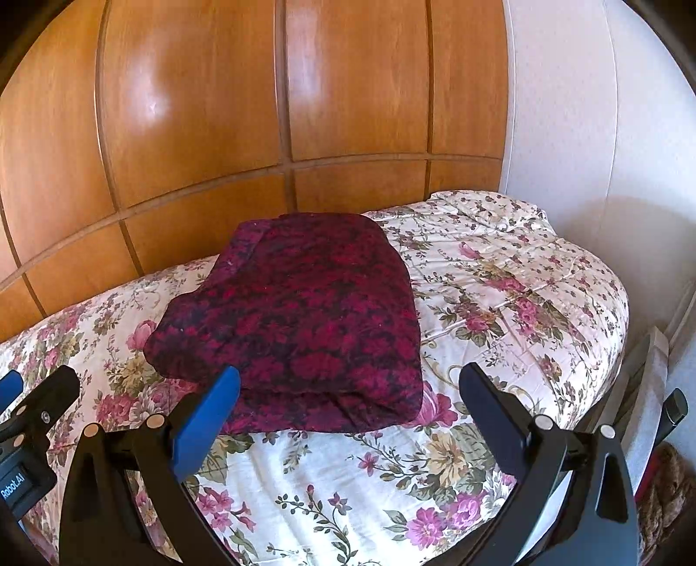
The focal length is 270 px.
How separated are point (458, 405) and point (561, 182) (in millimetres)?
794

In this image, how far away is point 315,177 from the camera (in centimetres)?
55.3

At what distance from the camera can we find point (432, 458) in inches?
7.99

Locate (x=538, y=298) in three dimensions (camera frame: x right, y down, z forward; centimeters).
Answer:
(32.4, 1.2, 37.0)

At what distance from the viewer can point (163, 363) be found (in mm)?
159

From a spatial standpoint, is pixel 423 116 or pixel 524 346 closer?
pixel 524 346

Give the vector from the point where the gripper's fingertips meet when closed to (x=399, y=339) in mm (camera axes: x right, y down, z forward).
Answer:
(37, -1, 61)

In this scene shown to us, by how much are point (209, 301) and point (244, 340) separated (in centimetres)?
4.2

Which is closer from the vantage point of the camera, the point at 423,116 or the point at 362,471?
the point at 362,471

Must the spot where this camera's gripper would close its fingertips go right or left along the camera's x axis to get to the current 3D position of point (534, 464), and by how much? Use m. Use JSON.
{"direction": "right", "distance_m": 0.048}

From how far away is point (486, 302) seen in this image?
37.4 centimetres

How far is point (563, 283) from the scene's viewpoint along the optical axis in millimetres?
397

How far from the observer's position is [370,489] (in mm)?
185

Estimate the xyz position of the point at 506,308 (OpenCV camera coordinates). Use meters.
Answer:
(0.245, 0.026, 0.360)

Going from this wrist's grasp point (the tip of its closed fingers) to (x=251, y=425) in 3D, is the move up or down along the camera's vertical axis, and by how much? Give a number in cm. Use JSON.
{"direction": "down", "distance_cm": 7.9}

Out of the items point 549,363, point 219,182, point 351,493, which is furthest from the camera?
point 219,182

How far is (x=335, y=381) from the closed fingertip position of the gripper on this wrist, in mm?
45

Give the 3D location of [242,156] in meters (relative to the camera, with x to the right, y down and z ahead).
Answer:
(-0.212, -0.272, 0.460)

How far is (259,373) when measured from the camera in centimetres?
16.9

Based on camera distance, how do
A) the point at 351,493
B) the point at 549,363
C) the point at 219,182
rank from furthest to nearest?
the point at 219,182 → the point at 549,363 → the point at 351,493

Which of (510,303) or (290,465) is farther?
(510,303)

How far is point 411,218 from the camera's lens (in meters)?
0.59

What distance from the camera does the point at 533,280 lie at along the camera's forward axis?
0.41 metres

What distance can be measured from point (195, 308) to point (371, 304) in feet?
0.43

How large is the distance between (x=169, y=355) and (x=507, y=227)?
675mm

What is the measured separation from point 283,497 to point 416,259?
0.42 meters

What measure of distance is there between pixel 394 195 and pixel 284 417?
2.000 ft
